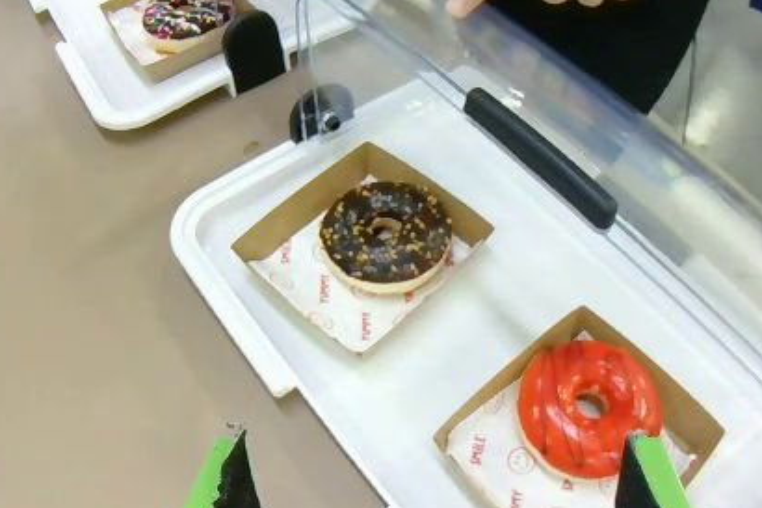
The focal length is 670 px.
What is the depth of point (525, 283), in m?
0.488
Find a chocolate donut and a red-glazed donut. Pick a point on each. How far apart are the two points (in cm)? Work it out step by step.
Chocolate donut: pixel (387, 231), depth ≈ 48.0 cm
Red-glazed donut: pixel (580, 445), depth ≈ 38.6 cm
Difference across the image ≈ 17.9 cm
Depth difference = 48.0 - 38.6 = 9.4 cm
Distance = √(difference across the image² + depth difference²) = √(17.9² + 9.4²) = 20.2 cm
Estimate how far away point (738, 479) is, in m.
0.406
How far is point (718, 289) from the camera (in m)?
0.276
